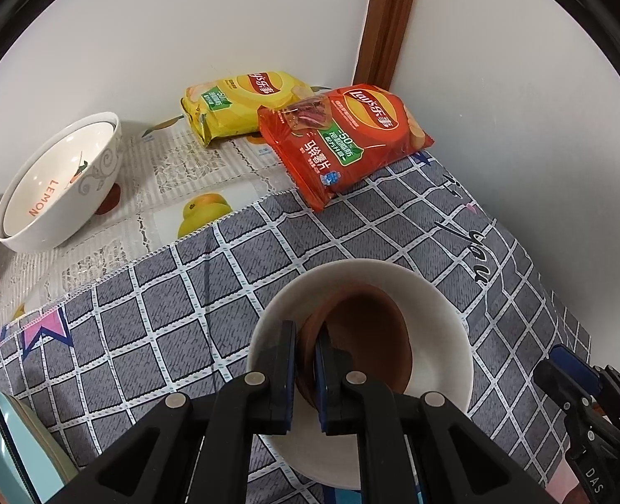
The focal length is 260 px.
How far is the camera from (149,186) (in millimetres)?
227

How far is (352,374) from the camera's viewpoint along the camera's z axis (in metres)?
0.078

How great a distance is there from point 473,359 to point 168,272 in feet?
0.853

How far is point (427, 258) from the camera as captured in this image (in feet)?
0.694

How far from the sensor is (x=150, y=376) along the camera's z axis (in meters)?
0.136

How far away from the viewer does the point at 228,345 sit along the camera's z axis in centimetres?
15.8

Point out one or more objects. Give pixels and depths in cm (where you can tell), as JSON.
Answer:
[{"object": "white bowl", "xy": [444, 308], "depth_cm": 13.3}, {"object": "teal plate", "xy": [37, 452]}, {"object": "small brown dish", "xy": [365, 341], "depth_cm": 13.1}]

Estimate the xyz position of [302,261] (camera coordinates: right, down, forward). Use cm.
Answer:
(-0.6, 0.7, 19.6)

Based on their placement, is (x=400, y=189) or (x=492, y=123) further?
(x=492, y=123)

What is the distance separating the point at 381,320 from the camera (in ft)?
0.419

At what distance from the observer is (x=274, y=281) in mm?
187

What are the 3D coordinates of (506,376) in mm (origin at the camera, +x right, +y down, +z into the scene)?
(182, 110, 160)

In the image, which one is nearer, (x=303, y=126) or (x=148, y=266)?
(x=148, y=266)

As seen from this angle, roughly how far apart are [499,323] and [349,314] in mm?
178

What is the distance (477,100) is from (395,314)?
0.401 meters

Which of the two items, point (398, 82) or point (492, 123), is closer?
point (492, 123)

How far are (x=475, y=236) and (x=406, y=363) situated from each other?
179 millimetres

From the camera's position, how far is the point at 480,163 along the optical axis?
353 millimetres
